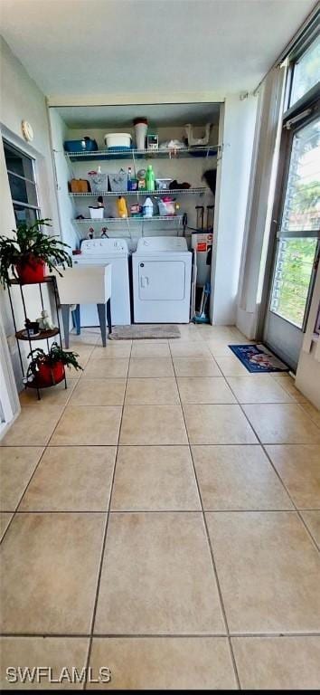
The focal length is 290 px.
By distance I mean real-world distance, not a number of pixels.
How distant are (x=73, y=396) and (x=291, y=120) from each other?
8.81 feet

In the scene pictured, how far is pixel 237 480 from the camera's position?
1.31 m

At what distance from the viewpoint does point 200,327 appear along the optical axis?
3.60 metres

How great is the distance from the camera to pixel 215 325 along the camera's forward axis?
3.66 m

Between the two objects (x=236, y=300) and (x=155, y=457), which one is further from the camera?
(x=236, y=300)

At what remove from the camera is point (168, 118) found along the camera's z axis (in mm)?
3285

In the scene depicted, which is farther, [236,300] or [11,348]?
[236,300]

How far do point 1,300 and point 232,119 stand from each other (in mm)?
2927

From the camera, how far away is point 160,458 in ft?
4.76

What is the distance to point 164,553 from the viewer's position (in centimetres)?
101

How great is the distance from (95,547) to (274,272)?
2.62 meters

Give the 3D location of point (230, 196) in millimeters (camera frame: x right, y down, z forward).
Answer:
(783, -1660, 3217)

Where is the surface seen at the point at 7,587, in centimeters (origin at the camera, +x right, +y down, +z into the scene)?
(-48, 76, 92)

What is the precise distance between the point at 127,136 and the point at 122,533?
3707mm

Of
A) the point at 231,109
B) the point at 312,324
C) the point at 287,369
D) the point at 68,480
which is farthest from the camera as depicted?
the point at 231,109

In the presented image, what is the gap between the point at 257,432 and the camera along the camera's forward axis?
1646 millimetres

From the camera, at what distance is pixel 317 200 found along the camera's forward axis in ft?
6.82

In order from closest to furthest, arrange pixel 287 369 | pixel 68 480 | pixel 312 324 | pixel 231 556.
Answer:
1. pixel 231 556
2. pixel 68 480
3. pixel 312 324
4. pixel 287 369

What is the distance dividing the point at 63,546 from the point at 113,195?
12.2 feet

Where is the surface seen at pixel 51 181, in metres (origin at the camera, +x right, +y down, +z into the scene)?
(-1.12, -1.71, 3.01)

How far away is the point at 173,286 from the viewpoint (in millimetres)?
3494

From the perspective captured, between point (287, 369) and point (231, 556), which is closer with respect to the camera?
point (231, 556)

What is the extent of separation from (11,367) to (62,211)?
7.32 ft
